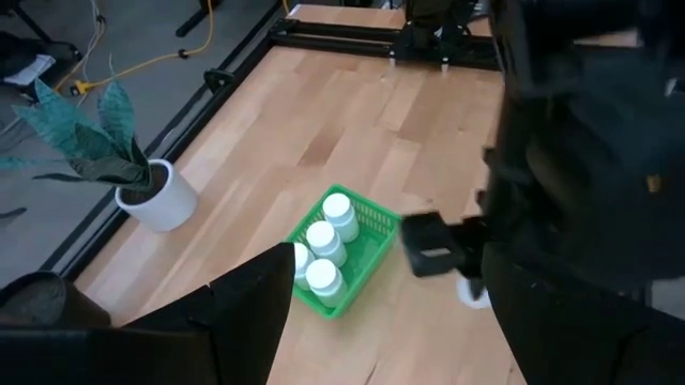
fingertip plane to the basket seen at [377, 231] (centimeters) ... 35
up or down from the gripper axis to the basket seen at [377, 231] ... down
